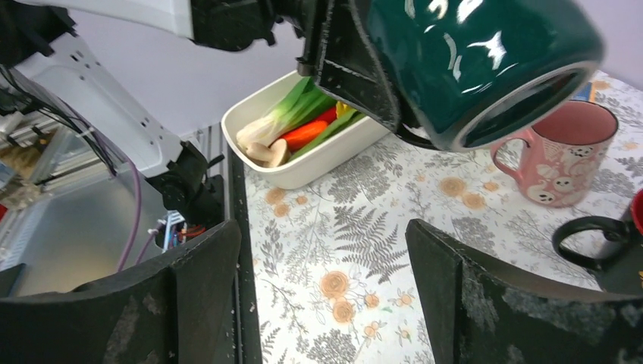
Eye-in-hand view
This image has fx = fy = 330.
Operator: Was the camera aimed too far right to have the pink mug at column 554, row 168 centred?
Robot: no
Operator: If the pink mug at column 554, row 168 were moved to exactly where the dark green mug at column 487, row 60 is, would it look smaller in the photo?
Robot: no
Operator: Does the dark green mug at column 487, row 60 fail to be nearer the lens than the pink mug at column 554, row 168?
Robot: no
